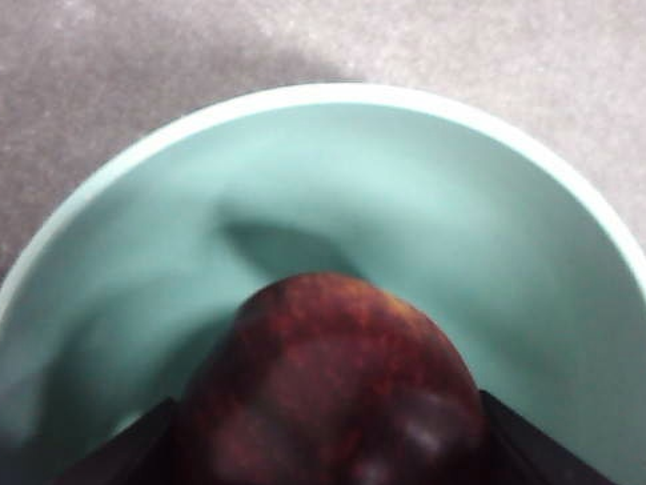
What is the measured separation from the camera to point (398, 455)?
0.299 feet

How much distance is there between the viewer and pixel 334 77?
0.15m

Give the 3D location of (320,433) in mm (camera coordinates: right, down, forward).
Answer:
(0, 29, 91)

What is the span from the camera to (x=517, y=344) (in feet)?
0.44

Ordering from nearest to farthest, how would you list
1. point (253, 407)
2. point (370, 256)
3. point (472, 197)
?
point (253, 407) < point (472, 197) < point (370, 256)

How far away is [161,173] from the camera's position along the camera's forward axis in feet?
0.33

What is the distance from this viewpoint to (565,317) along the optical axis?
0.12 m

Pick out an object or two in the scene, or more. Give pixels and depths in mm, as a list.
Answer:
- dark maroon plum [330,427]: 91 mm
- teal bowl [428,215]: 131 mm

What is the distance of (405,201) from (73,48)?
0.287 feet

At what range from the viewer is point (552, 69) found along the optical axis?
0.16 m

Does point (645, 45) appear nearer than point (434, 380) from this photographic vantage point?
No

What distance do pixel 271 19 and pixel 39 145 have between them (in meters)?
0.06

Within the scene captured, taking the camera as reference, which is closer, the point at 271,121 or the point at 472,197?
the point at 271,121

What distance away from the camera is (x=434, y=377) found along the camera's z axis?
0.10 m

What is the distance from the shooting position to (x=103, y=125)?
0.488 ft

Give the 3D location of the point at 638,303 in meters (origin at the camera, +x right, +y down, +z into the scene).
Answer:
(0.054, 0.010, 0.102)

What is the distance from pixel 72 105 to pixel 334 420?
103mm

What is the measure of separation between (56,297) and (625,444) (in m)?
0.11
